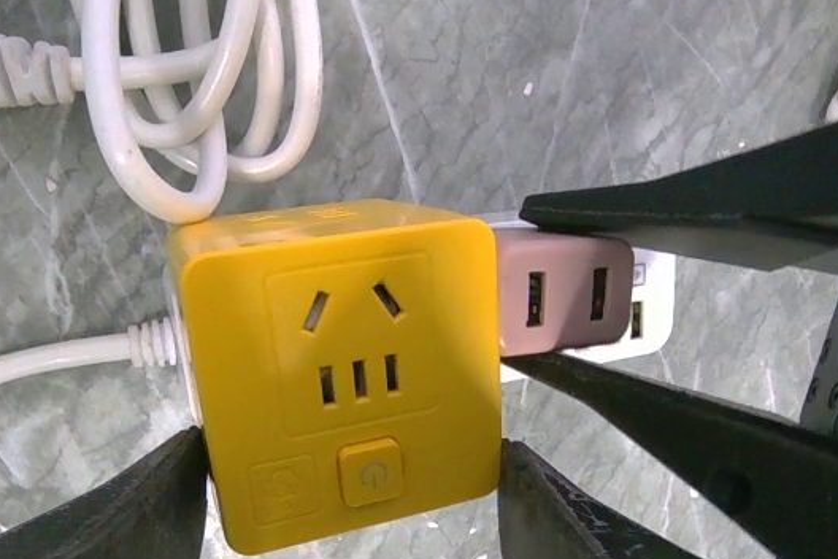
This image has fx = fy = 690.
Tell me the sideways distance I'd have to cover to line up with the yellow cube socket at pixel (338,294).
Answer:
0.2 cm to the left
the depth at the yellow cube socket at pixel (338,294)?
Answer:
about 12.2 cm
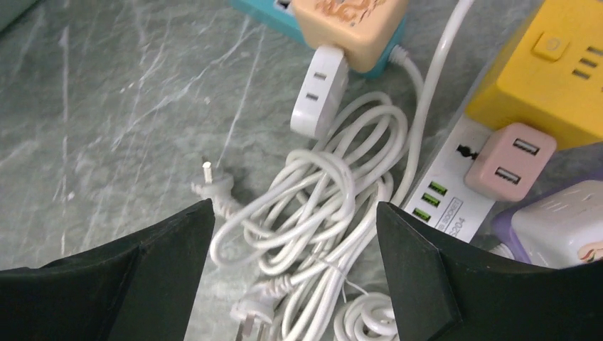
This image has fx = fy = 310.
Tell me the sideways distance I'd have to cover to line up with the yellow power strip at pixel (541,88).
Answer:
12.1 cm to the right
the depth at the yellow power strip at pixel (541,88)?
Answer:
about 15.0 cm
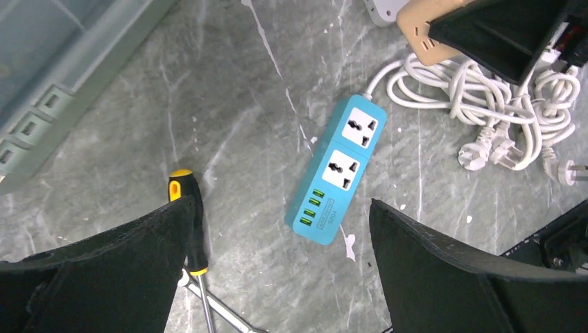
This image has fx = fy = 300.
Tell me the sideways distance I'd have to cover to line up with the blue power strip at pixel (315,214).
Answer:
2.8 cm to the right
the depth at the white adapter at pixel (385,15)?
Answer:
about 33.6 cm
